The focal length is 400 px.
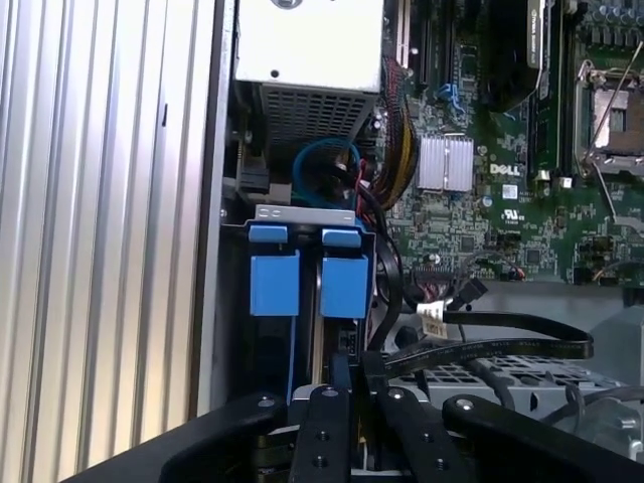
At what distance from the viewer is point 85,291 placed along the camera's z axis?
1.038 feet

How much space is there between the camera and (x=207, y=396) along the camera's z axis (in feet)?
0.53

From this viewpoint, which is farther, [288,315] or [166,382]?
[166,382]

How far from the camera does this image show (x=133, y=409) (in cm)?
31.8

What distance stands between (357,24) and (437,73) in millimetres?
177

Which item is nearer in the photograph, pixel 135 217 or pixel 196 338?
pixel 196 338

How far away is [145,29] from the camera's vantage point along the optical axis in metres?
0.33

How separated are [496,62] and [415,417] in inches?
11.14

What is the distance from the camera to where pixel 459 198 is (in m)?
0.32

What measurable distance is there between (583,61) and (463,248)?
0.636ft

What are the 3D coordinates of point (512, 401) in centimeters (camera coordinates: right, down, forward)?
(11.2, 9.2, 23.2)

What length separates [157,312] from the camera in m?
0.32

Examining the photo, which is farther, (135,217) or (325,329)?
(135,217)

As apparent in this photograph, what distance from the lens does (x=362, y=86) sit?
0.17 metres

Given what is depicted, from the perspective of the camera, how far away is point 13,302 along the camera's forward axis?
0.31 meters

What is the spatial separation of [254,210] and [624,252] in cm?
32.1

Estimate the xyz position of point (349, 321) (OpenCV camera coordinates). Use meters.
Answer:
(0.012, 0.034, 0.181)

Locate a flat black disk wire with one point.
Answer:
[503, 349]
